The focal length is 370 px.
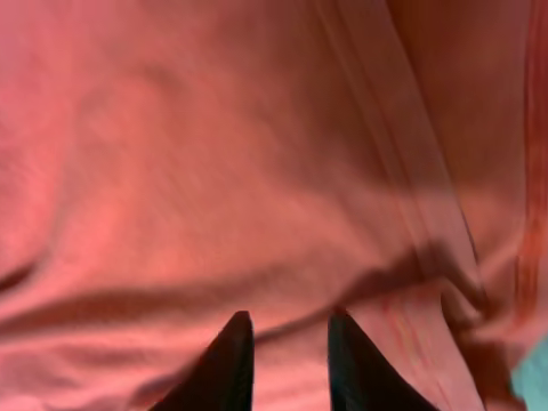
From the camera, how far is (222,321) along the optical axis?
16.5 cm

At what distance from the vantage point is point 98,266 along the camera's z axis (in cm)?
17.7

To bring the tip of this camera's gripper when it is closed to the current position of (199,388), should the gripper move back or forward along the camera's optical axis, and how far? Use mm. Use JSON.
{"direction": "back", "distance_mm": 36}

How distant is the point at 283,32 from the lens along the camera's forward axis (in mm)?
118

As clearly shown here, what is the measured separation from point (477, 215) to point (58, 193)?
172 millimetres

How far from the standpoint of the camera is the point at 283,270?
5.72 inches

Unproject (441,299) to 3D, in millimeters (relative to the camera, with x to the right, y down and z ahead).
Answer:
(58, 33, 127)

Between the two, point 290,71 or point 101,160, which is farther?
point 101,160

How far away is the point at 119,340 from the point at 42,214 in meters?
0.073

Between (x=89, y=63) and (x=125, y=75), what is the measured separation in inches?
0.63

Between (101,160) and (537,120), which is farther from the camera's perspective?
(101,160)

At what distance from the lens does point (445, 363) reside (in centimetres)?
13.3

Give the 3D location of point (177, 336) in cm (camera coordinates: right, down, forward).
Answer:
(-4.5, 6.2, 17.7)

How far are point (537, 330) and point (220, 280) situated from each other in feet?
0.390

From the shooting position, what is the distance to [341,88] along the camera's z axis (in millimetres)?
117

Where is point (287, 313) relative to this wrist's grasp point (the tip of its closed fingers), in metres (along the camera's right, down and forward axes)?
(0.002, 0.010, 0.057)

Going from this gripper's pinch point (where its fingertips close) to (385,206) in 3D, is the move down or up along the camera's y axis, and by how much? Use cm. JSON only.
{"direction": "up", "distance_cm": 3.4}

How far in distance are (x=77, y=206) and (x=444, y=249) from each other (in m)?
0.153

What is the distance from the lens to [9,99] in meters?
0.161

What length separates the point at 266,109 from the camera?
12.6 cm

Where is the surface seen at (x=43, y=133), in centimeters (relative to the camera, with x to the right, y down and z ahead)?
(-9.9, -3.1, 16.1)

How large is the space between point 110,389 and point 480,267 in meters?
0.199

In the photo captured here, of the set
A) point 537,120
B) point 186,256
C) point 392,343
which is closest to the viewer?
point 537,120

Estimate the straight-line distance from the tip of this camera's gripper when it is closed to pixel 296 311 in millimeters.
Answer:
56

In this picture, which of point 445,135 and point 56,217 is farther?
point 56,217

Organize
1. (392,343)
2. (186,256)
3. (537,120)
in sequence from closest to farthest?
1. (537,120)
2. (392,343)
3. (186,256)

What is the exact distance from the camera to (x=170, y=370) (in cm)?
18.8
